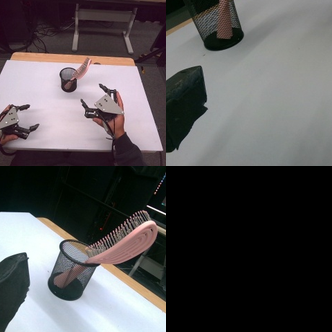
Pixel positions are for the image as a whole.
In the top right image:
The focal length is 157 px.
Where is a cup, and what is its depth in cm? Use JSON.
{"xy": [215, 21], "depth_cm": 26.8}
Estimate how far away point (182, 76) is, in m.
0.078
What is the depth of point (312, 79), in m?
0.201
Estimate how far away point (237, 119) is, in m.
0.176
